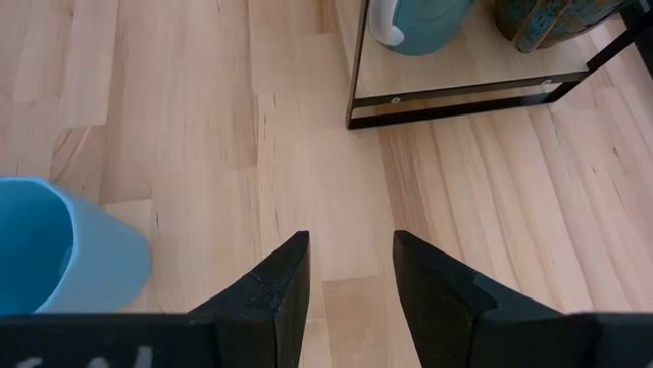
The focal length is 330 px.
the blue mug at (73, 254) separation from fingertips = 16.1 centimeters
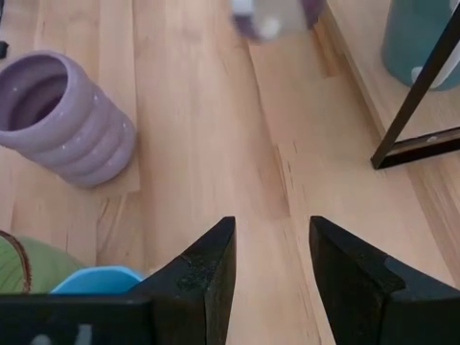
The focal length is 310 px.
the blue mug at (418, 17) separation from fingertips = 19.6 centimeters
